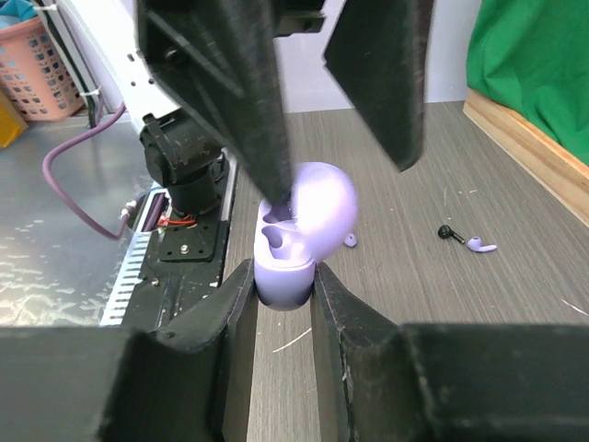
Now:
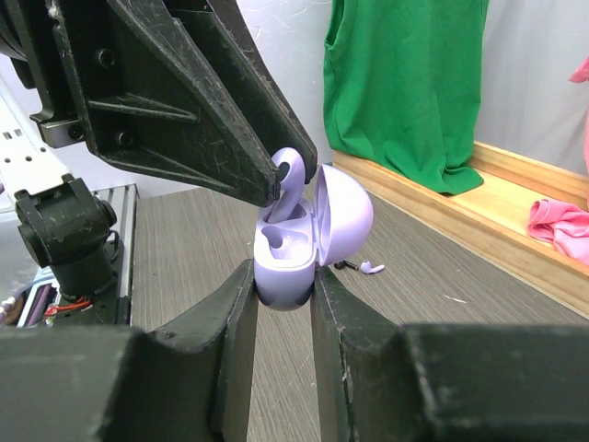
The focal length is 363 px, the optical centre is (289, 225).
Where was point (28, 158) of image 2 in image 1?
[151, 81]
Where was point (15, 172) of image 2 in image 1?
[140, 96]
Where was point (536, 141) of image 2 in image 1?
out of view
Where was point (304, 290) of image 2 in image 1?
on the gripper
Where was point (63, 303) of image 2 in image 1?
[173, 217]
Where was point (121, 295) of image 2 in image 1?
[222, 218]
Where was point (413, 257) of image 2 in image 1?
[535, 243]
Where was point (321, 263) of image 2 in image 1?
moved
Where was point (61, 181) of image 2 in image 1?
[178, 107]
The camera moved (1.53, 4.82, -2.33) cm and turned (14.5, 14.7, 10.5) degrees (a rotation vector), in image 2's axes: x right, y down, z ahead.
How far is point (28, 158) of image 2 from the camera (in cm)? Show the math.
In image 1: (151, 81)
Lens distortion: small
Without the rotation = (151, 81) rotated by (-14.5, -14.7, -10.5) degrees = (24, 204)
Parallax in y = 204 − 158 = 46 px
Pixels from centre = 204 − 225 = -21 px
Depth = (focal length × move down − pixels from centre × move ahead) / parallax = (363 × 4.82 − (-21) × (-2.33)) / 46 = (1749.66 − 48.93) / 46 = 1700.73 / 46 = 37.0 cm
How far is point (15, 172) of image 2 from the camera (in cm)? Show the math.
In image 1: (140, 96)
Lens distortion: small
Without the rotation = (140, 96) rotated by (-14.5, -14.7, -10.5) degrees = (11, 221)
Parallax in y = 221 − 172 = 49 px
Pixels from centre = 221 − 225 = -4 px
Depth = (focal length × move down − pixels from centre × move ahead) / parallax = (363 × 4.82 − (-4) × (-2.33)) / 49 = (1749.66 − 9.32) / 49 = 1740.34 / 49 = 35.5 cm
